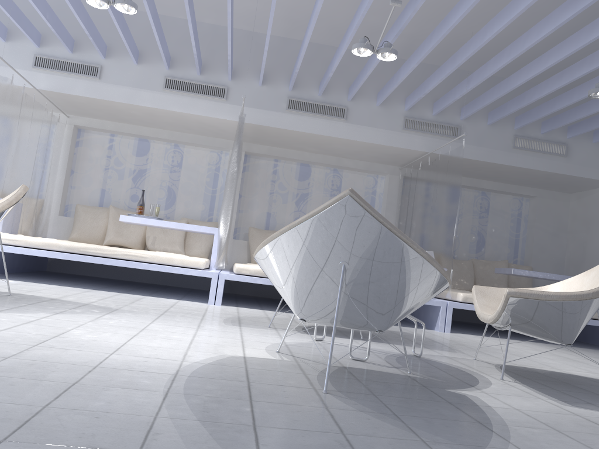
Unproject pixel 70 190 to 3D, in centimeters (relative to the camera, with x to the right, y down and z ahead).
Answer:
(-299, -45, 677)

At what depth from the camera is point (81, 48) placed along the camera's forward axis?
5736 millimetres

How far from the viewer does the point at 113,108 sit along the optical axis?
605 cm

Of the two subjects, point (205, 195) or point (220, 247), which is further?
point (205, 195)

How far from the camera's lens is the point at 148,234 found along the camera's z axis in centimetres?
646

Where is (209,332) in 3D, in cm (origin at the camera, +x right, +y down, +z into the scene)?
(-52, 62, 299)

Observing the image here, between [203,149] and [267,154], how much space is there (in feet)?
2.88

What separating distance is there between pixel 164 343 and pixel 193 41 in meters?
3.45

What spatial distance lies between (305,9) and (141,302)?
335 centimetres

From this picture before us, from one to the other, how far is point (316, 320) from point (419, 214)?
164 inches

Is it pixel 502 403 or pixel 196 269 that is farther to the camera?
pixel 196 269

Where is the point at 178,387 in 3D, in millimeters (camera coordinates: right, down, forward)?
(-391, 527, 1671)

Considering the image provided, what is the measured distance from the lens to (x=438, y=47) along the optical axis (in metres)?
5.81

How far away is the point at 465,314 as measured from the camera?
23.5 feet

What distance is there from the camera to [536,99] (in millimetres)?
5302

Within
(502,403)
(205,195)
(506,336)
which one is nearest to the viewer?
(502,403)

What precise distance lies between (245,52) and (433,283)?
460 centimetres

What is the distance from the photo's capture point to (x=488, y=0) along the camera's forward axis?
4753mm

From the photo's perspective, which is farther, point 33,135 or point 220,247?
point 33,135

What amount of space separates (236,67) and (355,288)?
4.48 metres

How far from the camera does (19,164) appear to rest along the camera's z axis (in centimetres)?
535

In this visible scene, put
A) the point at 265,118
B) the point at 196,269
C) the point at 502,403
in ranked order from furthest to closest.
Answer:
the point at 265,118, the point at 196,269, the point at 502,403

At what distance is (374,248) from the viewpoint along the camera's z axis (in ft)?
6.57
